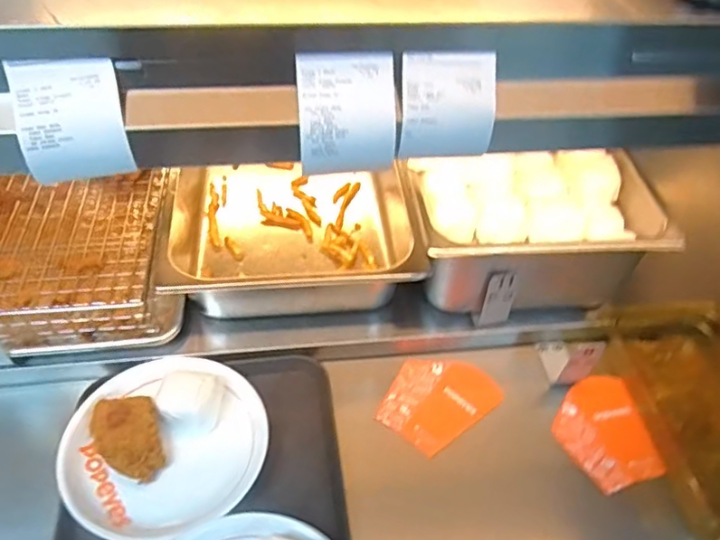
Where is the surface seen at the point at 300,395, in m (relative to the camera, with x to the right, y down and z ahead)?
(-0.073, 0.156, 0.738)

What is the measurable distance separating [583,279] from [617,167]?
17.6 centimetres

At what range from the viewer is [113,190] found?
3.043 ft

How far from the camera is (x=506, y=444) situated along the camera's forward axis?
0.904 metres

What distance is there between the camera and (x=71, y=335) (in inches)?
28.86

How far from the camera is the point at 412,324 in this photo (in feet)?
2.750

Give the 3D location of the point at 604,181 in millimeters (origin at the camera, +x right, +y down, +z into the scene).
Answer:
(326, -118, 795)

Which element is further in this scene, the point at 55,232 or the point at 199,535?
the point at 55,232

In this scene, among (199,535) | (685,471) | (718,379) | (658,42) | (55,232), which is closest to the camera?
(658,42)

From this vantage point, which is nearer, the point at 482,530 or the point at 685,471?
the point at 685,471

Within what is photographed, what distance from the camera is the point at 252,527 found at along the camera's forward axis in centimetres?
60.1

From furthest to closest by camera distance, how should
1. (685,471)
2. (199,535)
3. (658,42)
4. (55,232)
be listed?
(55,232) → (685,471) → (199,535) → (658,42)

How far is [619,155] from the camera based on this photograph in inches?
32.35

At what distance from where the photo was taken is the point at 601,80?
52.4 cm

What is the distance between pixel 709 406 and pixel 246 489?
1.906 ft

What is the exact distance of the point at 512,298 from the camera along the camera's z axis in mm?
756

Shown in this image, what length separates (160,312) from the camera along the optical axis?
76.1 centimetres

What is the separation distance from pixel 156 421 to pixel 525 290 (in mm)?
469

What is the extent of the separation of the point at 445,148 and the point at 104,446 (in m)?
0.474

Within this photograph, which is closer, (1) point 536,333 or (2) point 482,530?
(1) point 536,333

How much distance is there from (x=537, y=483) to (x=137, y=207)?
0.731m

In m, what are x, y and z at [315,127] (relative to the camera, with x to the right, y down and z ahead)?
(-0.036, -0.114, 0.486)
